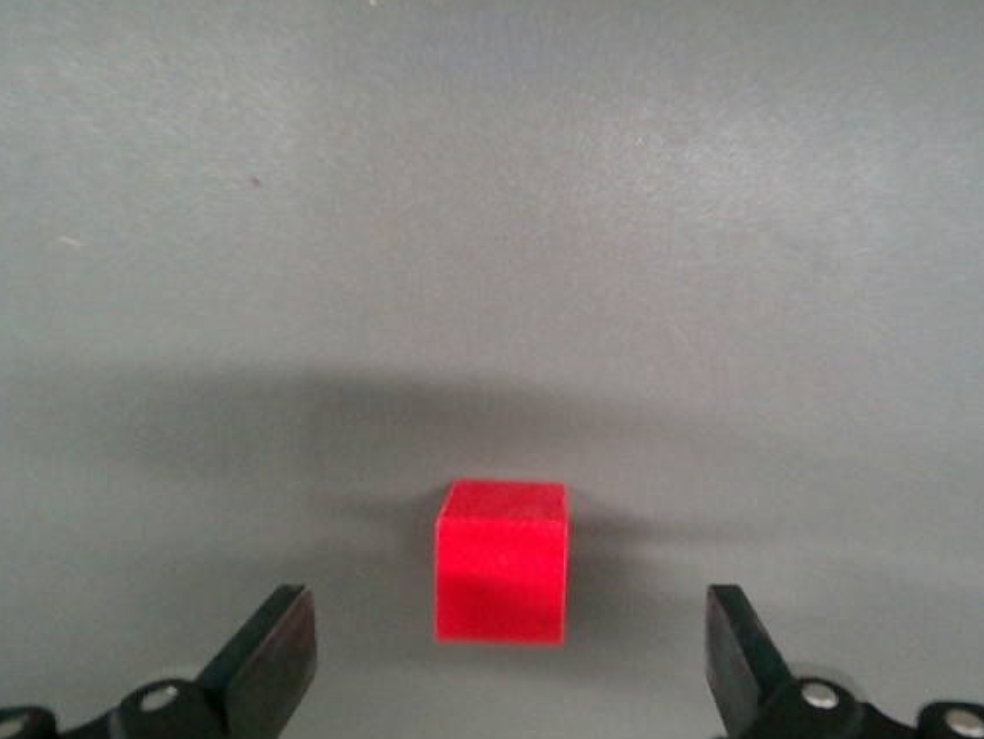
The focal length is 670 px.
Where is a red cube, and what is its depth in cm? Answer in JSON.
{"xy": [498, 530], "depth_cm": 16.8}
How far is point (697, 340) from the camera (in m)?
0.207
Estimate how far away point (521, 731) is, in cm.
22.1
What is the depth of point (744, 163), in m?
0.201
